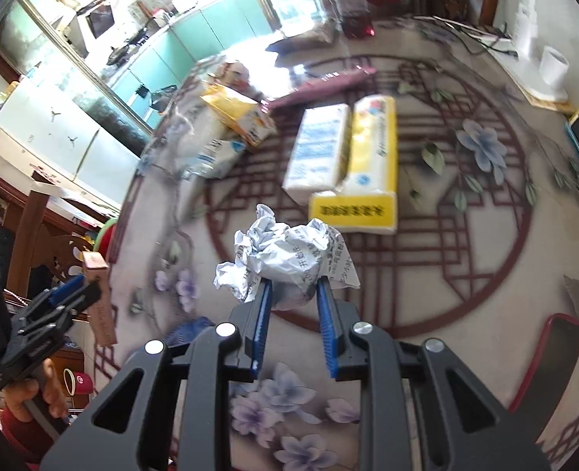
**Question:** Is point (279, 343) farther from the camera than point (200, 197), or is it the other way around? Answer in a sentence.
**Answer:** Between point (279, 343) and point (200, 197), the more distant from the lens is point (200, 197).

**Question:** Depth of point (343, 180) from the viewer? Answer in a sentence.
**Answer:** From the look of it, point (343, 180) is 8 in from the camera.

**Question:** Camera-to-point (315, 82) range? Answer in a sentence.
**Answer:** Seen from the camera, point (315, 82) lies at a depth of 11 in.

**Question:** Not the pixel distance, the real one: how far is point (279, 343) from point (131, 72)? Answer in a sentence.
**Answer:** In the real scene, point (279, 343) and point (131, 72) are separated by 93 in, point to point.

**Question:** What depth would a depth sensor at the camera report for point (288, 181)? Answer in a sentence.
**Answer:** The range from the camera to point (288, 181) is 9 in.

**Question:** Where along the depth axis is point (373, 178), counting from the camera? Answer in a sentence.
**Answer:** The camera depth at point (373, 178) is 7 in.

